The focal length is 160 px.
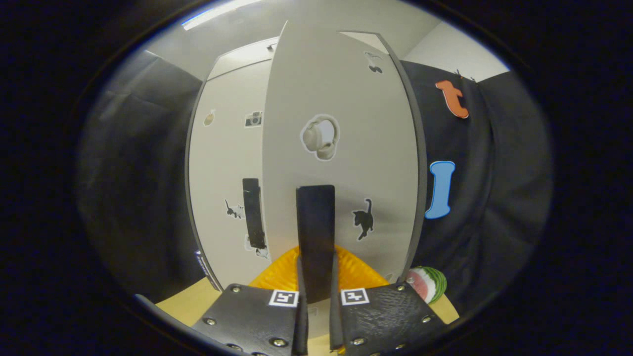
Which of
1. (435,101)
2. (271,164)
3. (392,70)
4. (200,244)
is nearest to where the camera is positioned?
(271,164)

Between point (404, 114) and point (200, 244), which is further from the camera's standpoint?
point (200, 244)

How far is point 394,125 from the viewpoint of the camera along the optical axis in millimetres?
236

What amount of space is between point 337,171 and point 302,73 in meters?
0.19

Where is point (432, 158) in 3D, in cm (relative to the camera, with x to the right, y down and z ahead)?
(53.1, -12.0, 58.5)

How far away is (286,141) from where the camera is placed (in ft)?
0.64

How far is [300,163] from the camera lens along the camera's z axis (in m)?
0.20

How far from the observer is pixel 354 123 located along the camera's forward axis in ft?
0.72

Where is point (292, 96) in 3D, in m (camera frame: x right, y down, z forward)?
(-0.037, -0.142, 0.197)

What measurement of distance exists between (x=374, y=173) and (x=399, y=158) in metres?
0.06

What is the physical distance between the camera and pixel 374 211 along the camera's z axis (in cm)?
23.1

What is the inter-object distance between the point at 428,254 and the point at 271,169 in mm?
966

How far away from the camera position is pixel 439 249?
0.63 m

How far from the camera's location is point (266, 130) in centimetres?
18.9

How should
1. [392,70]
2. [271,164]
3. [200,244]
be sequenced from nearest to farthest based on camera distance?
1. [271,164]
2. [392,70]
3. [200,244]

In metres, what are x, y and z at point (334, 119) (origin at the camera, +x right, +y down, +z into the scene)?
(0.024, -0.103, 0.212)

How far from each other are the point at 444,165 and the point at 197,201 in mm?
957

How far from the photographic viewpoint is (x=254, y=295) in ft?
0.20

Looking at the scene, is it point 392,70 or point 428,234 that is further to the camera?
point 428,234

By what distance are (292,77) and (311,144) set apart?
13.4cm

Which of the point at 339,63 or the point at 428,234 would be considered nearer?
the point at 339,63

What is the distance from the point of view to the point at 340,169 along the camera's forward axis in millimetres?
215

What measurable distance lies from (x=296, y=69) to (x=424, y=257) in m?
1.06
